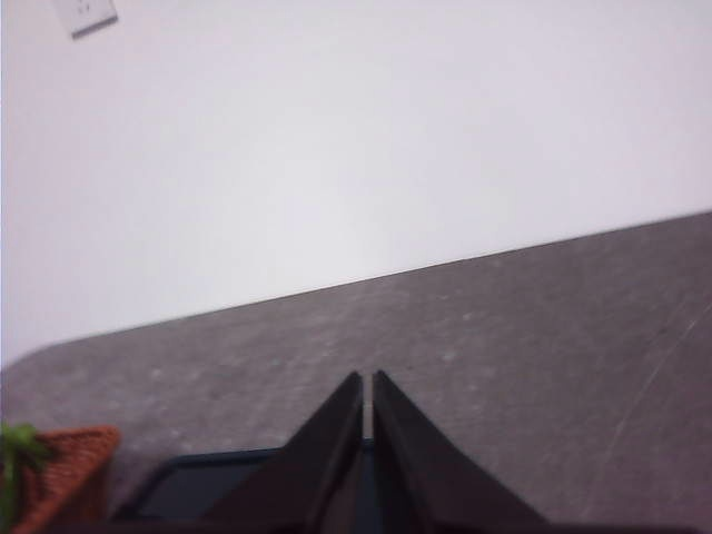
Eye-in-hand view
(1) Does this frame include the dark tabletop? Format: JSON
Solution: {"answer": true}
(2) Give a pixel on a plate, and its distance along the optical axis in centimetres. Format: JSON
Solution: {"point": null, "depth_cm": null}
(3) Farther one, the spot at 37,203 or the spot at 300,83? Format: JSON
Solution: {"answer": "spot at 37,203"}
